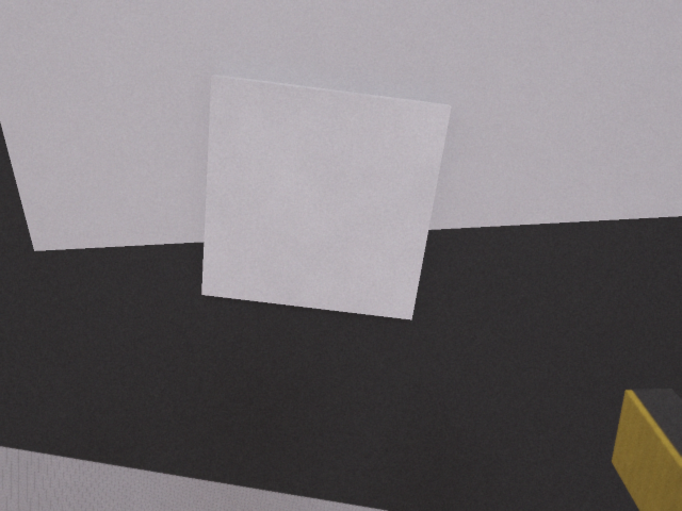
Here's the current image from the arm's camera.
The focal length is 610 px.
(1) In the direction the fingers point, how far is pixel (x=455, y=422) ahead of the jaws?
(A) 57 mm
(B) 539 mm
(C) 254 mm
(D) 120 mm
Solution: (D) 120 mm
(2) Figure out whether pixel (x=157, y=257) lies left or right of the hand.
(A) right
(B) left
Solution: (B) left
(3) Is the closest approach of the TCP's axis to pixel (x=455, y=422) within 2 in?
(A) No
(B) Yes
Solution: (A) No
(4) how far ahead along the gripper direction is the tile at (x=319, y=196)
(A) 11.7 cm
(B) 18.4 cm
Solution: (A) 11.7 cm
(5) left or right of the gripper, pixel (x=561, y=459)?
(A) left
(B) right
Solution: (B) right
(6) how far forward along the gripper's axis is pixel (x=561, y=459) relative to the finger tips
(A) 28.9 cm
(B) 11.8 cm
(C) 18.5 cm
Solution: (B) 11.8 cm
